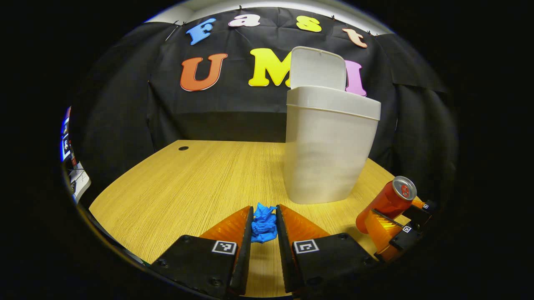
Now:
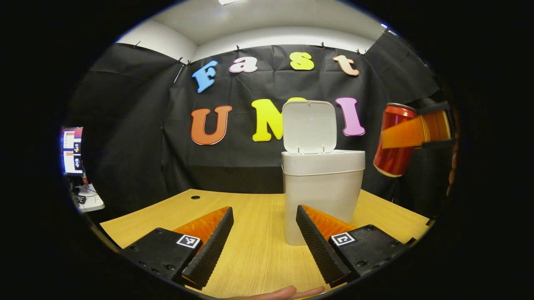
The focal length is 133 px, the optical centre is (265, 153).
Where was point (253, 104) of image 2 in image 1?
[251, 52]
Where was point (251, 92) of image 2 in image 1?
[251, 42]
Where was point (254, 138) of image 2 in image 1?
[250, 83]
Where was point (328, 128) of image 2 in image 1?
[338, 77]
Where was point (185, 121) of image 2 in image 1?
[175, 71]
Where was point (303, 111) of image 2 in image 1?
[313, 58]
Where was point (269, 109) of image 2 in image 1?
[269, 57]
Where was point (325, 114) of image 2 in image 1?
[335, 65]
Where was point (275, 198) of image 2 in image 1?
[270, 147]
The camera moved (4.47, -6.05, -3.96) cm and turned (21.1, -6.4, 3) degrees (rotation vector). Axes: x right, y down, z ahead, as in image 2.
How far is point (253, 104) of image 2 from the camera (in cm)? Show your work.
Match in image 1: (251, 52)
Lens distortion: too large to triangulate
Depth by eye ≈ 78.0 cm
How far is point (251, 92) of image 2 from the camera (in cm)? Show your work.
Match in image 1: (251, 42)
Lens distortion: too large to triangulate
Depth by eye ≈ 78.7 cm
